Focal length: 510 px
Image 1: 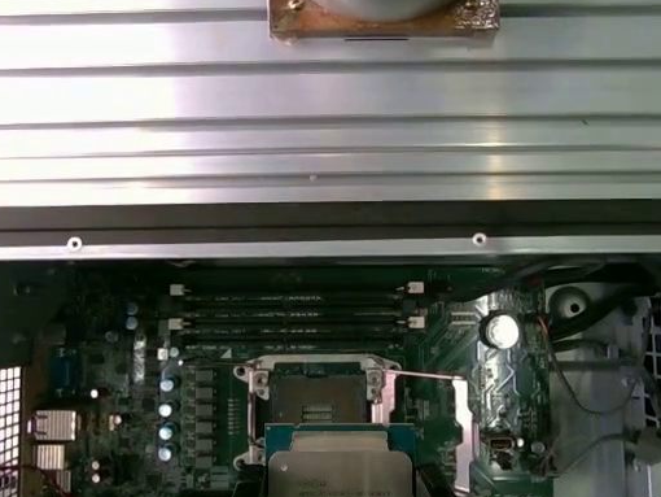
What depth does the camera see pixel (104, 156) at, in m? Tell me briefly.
0.351 m from the camera.
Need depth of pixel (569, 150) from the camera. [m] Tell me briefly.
Roughly 0.353 m.
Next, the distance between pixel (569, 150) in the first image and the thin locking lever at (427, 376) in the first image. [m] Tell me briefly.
Just about 0.183 m.
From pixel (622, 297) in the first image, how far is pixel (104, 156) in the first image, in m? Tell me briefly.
roughly 0.360 m
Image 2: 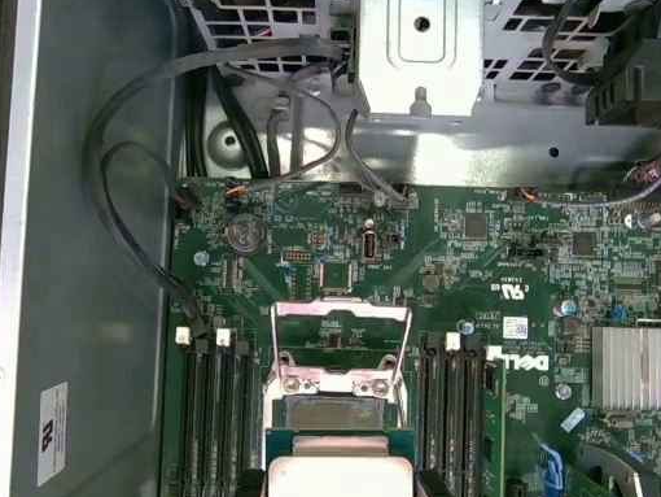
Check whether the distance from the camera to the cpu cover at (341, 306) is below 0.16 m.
no
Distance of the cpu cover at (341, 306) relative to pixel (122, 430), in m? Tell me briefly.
roughly 0.111 m
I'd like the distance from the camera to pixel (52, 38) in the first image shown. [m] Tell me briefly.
0.359 m.
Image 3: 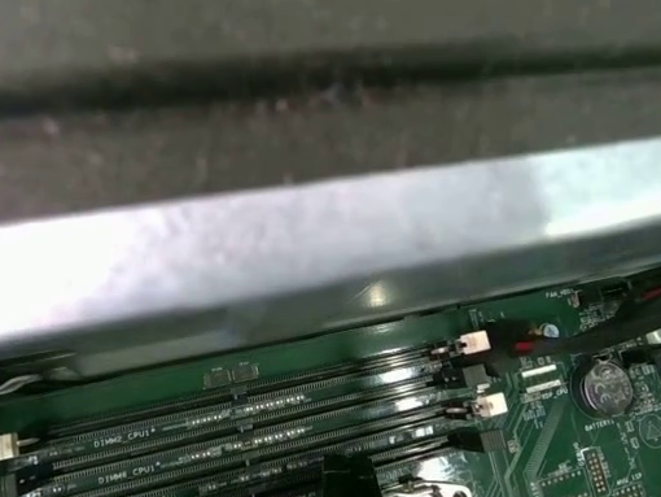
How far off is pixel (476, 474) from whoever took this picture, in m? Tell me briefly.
Pixel (476, 474) sits about 0.172 m away.
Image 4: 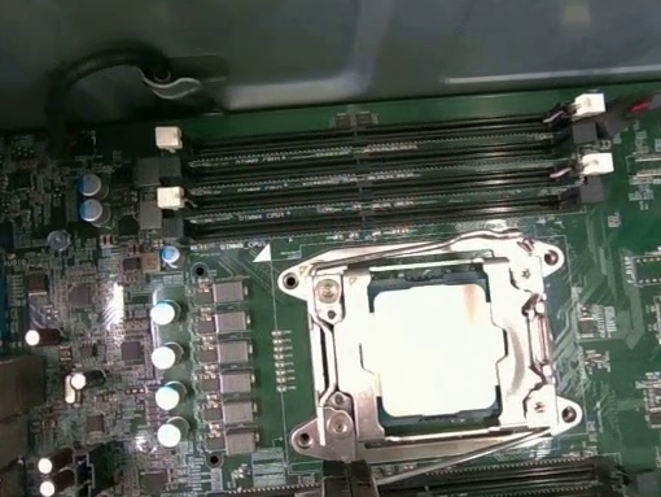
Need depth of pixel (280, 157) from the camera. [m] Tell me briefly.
Maybe 0.186 m.
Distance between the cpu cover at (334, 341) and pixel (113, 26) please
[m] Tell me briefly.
I get 0.115 m.
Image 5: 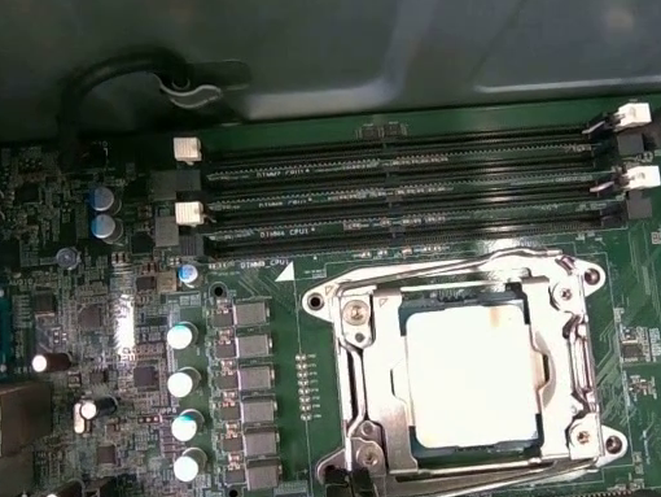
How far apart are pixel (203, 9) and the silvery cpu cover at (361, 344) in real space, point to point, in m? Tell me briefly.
I'd say 0.105 m.
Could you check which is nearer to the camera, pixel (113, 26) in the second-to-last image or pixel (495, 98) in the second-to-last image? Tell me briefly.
Pixel (113, 26) in the second-to-last image sits closer.
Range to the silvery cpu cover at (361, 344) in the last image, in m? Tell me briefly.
The silvery cpu cover at (361, 344) in the last image sits about 0.164 m away.
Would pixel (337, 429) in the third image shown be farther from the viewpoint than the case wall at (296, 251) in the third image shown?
yes
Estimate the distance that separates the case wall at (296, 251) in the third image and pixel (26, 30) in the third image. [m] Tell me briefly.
Roughly 0.016 m.
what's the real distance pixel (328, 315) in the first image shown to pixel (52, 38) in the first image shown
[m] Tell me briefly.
Just about 0.274 m.
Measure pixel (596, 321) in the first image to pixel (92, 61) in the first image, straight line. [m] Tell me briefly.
That's roughly 0.383 m.
